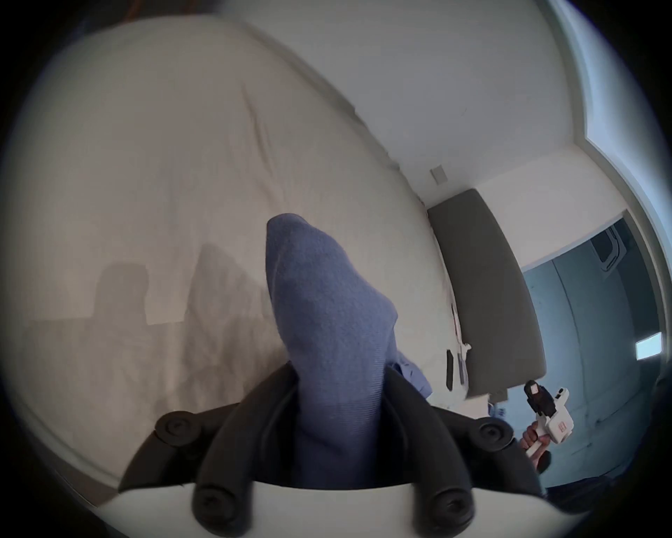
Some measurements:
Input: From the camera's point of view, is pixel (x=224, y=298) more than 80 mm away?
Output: yes
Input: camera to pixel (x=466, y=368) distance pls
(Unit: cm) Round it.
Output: Roughly 89 cm from the viewpoint.
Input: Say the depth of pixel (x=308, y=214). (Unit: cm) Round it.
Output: Looks like 33 cm.
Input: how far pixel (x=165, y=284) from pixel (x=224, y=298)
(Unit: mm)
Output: It comes to 60 mm.
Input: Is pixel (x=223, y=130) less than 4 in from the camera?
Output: no
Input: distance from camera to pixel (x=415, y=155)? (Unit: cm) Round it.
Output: Maybe 123 cm.
